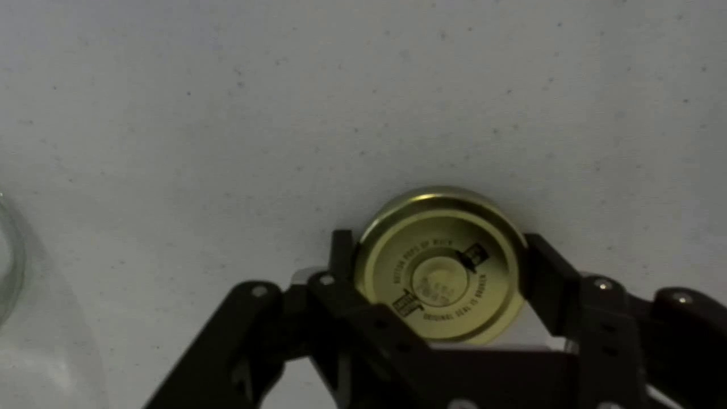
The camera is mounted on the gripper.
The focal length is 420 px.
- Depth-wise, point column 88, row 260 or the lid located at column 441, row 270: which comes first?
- That's the lid located at column 441, row 270.
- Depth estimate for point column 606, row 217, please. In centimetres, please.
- About 16.2 cm.
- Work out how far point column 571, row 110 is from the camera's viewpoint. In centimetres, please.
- Looks like 14.9 cm.
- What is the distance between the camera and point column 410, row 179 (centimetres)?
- About 15.8 cm.
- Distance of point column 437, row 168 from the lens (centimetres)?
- I'd say 15.7 cm.
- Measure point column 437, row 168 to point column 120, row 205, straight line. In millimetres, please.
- About 123 mm, straight-line.
